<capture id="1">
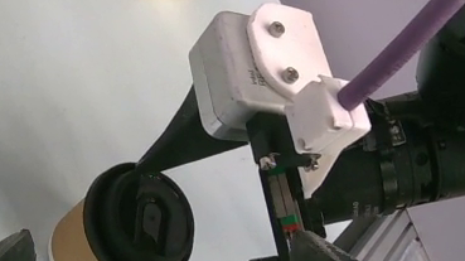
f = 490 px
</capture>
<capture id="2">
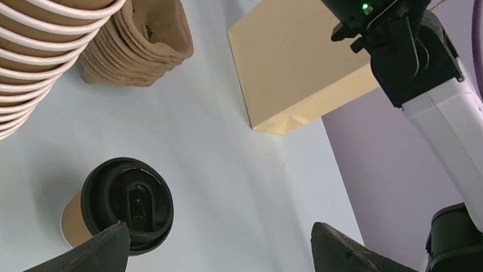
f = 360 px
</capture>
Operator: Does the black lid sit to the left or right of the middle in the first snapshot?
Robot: Left
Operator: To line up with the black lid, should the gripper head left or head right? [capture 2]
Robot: Left
